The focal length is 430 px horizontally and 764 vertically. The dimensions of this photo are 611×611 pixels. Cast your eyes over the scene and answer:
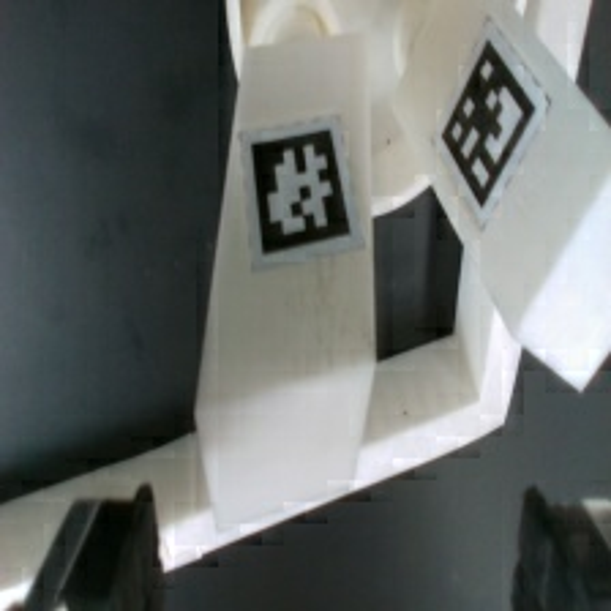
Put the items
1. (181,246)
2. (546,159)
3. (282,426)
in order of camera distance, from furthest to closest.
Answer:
(181,246), (546,159), (282,426)

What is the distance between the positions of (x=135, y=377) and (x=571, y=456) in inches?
12.53

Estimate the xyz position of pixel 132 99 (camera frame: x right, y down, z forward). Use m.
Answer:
(-0.068, -0.043, 0.165)

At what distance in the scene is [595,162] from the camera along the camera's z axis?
104 mm

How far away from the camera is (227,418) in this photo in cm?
8.4

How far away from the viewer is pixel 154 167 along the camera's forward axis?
17.7cm

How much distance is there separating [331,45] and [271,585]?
0.250 m

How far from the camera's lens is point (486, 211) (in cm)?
12.4

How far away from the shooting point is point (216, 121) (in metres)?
0.175

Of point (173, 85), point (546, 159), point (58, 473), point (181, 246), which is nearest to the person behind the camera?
point (546, 159)

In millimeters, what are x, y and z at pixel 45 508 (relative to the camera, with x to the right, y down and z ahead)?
(-138, 61, 225)

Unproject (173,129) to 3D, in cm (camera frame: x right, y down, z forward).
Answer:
(-5.5, -3.9, 17.3)

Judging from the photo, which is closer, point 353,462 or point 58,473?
point 353,462

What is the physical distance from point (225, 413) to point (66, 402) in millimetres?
167

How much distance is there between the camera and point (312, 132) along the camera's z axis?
108mm

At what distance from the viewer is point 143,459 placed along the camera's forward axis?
0.234 meters

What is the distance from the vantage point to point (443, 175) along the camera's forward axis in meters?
0.135

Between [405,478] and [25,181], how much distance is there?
0.239 metres

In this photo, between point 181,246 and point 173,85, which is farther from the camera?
point 181,246

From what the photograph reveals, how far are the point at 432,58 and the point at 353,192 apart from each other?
0.058m

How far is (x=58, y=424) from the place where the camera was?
0.216 meters

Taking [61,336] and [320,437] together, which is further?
[61,336]

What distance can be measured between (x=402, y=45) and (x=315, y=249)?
9.3 cm
